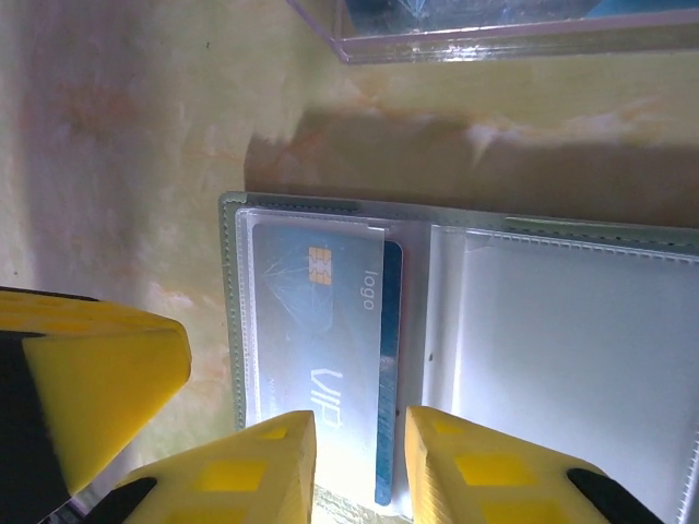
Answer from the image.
Where the card holder @ 549,332 is the reference, is the blue credit card @ 326,300 right or left of it in the photo?
(1) right (2) left
2
For the gripper to avoid the card holder @ 549,332, is the correct image-space direction down or up?
(1) up (2) down
2
